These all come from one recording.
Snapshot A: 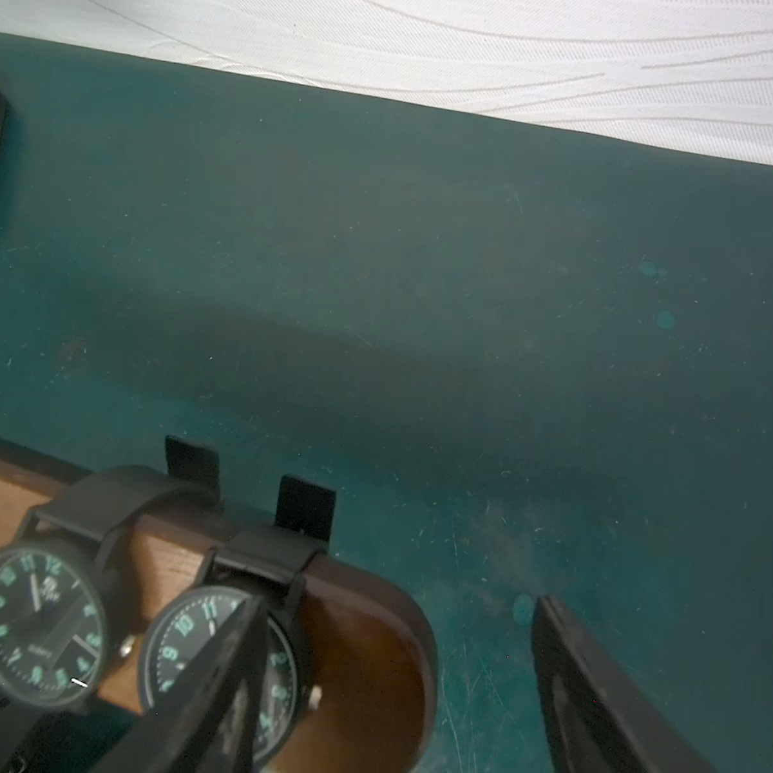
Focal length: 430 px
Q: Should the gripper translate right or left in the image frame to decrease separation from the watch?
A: Left.
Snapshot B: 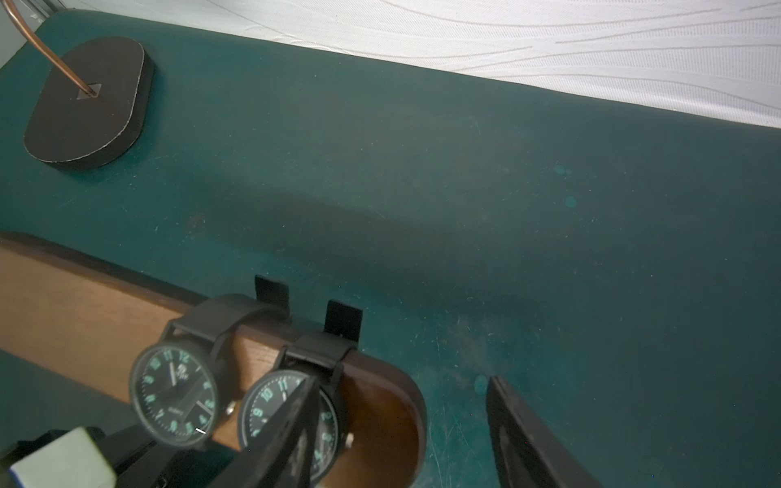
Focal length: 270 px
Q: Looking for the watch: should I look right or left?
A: Left.
